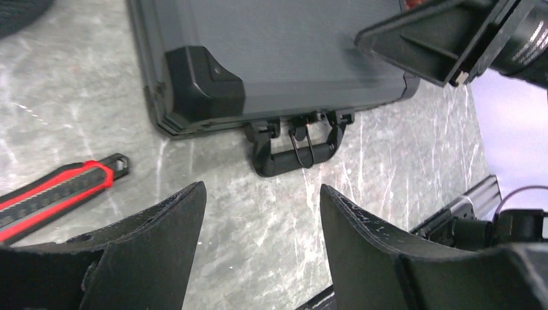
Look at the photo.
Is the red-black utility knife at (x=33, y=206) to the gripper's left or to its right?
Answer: left
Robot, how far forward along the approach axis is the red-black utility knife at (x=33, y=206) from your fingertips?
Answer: approx. 14 mm
